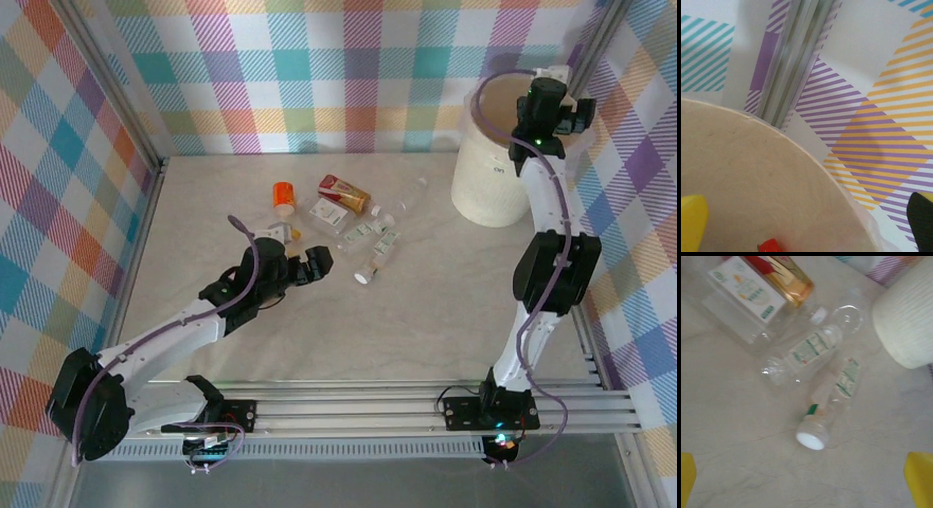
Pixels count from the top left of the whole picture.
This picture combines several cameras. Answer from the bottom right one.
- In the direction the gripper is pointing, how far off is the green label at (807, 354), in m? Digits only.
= 0.191
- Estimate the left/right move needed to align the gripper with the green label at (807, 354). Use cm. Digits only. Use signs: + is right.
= 1.1
